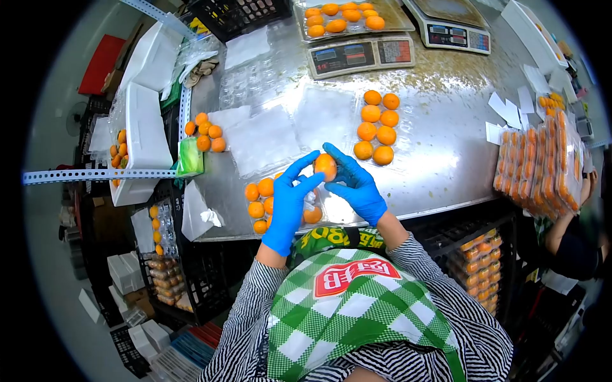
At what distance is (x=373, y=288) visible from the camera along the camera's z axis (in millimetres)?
181

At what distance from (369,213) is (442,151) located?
347 mm

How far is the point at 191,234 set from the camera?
2.073 feet

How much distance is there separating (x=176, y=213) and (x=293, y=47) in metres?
0.749

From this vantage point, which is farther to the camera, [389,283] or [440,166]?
[440,166]

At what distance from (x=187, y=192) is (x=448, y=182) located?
0.908 meters

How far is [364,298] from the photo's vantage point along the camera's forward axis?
0.167 meters

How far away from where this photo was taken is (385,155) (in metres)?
0.467

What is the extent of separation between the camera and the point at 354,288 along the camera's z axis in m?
0.189

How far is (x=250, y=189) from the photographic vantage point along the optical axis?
53.9cm

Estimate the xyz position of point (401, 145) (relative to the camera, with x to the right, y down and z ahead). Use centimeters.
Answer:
(22.9, -13.2, 49.9)

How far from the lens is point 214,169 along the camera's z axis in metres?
0.622

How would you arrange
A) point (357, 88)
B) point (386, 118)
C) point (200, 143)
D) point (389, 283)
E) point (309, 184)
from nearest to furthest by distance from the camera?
point (389, 283) → point (309, 184) → point (386, 118) → point (357, 88) → point (200, 143)

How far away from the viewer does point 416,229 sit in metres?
0.686

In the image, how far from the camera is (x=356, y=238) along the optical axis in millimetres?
440

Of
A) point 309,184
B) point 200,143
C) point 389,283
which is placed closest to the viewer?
point 389,283

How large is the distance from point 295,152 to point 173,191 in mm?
505

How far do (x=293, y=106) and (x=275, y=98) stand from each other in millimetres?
78

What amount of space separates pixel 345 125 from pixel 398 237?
13.13 inches

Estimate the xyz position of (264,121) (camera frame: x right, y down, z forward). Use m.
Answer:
(-0.156, -0.205, 0.517)

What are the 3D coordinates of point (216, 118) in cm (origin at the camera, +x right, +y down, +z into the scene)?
(-37.4, -27.3, 60.0)

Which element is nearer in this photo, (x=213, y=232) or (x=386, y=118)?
(x=386, y=118)

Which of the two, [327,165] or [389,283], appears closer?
[389,283]
